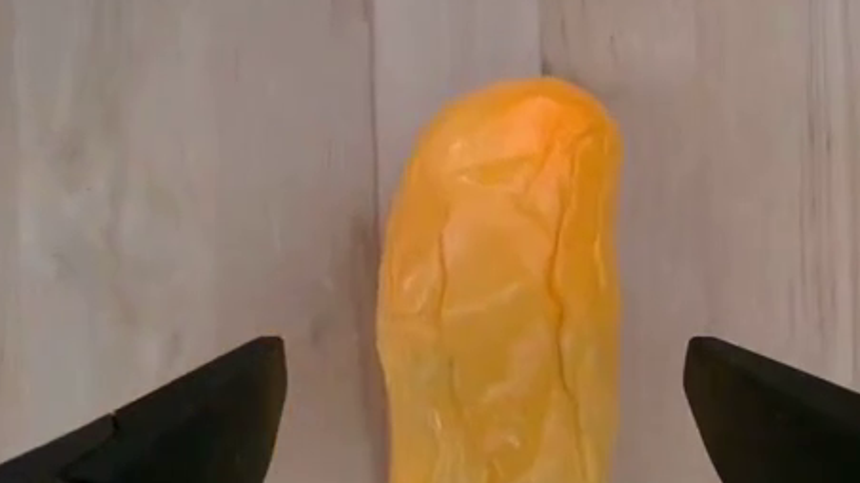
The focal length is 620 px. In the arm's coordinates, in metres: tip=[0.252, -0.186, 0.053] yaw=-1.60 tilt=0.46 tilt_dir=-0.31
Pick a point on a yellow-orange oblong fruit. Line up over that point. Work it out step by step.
Yellow-orange oblong fruit: at (501, 413)
Where the gripper would land: (476, 363)
Gap right in the picture ≈ 0.005 m
Gap up in the picture ≈ -0.011 m
Picture right, in the arm's axes = (cos(yaw), sin(yaw)) = (cos(-1.60), sin(-1.60)) = (-0.029, -1.000)
Picture up, in the arm's axes = (-sin(yaw), cos(yaw)) = (1.000, -0.029)
Move = gap right × picture right + gap up × picture up = 0.005 × (-0.029, -1.000) + (-0.011) × (1.000, -0.029) = (-0.011, -0.005) m
Target = tip + move = (0.252, -0.186) + (-0.011, -0.005) = (0.241, -0.191) m
Length of the move = √((-0.011)² + (-0.005)²) = 0.012 m
Lined up already (within 0.02 m)? 0.012 < 0.02, so yes
